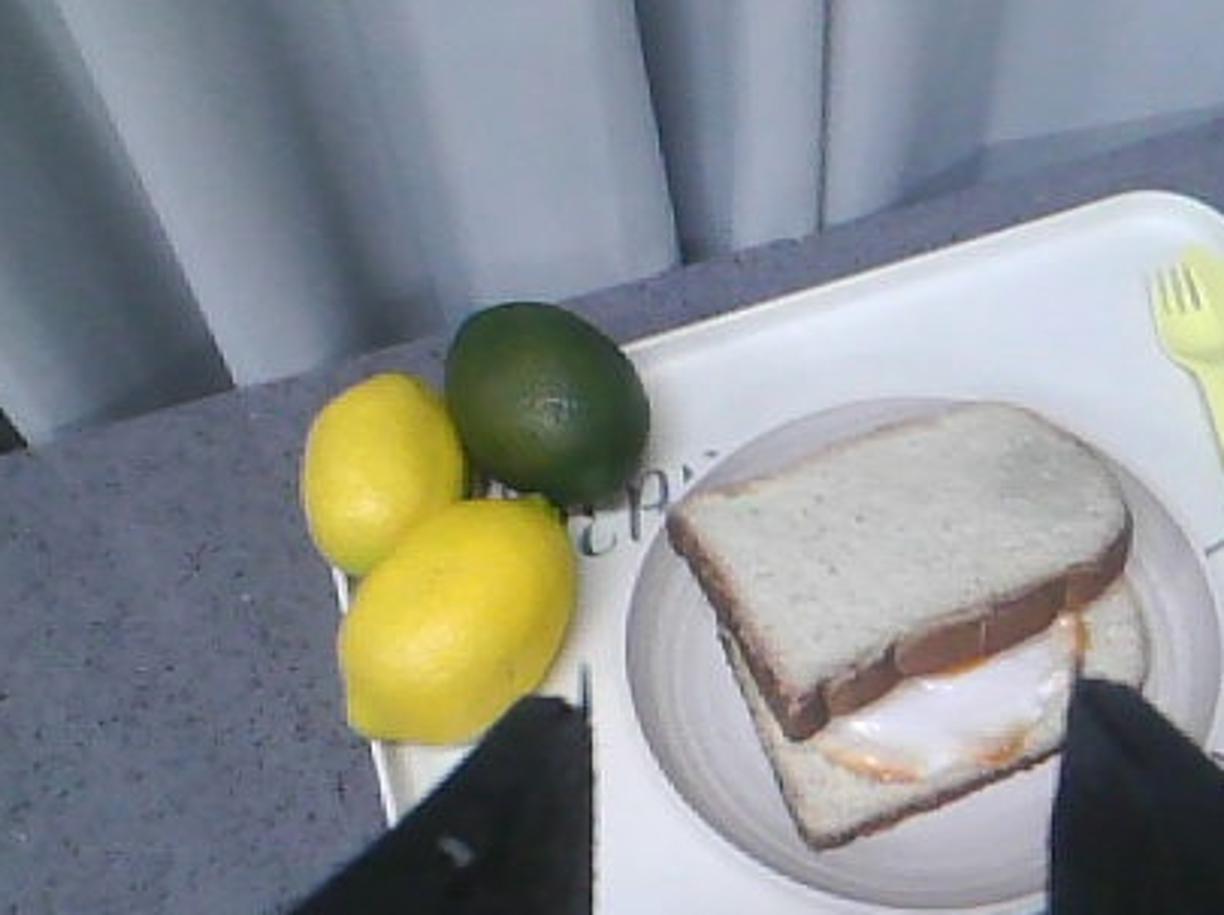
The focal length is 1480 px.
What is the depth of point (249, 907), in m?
0.46
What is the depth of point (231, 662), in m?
0.51
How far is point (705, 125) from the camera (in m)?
0.59
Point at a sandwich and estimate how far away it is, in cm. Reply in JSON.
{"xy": [917, 587], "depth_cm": 46.2}
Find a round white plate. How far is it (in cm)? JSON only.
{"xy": [971, 859], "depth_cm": 46.1}
